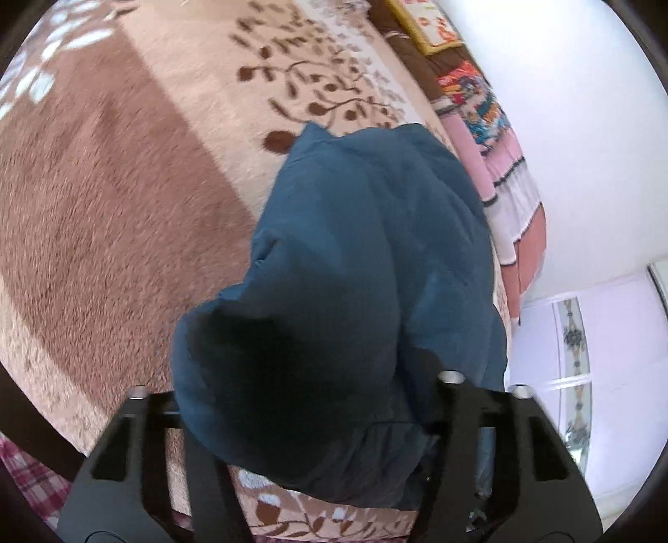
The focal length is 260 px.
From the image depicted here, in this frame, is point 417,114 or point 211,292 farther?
point 417,114

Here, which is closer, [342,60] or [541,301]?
[342,60]

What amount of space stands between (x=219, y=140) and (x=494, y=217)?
1.07 meters

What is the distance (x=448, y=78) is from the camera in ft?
2.28

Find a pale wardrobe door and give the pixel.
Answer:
(576,376)

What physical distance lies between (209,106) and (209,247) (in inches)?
3.47

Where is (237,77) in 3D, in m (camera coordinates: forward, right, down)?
(0.135, -0.066, -0.135)

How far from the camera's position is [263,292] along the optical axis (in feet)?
0.25

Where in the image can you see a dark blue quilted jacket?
[367, 260]

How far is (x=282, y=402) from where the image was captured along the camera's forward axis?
0.07 metres

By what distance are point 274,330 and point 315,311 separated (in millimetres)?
15

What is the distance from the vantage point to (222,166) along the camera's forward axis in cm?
12.2

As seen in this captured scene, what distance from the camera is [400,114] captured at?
14.68 inches

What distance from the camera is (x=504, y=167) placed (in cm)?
92.5

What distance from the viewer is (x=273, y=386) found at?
0.225 ft

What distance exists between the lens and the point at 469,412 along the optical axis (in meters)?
0.06

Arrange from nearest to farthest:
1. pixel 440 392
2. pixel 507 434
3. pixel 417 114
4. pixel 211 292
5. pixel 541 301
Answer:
pixel 507 434 → pixel 440 392 → pixel 211 292 → pixel 417 114 → pixel 541 301

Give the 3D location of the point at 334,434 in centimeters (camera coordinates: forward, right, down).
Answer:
(7.3, 0.1, 5.6)

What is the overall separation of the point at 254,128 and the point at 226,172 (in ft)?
0.14
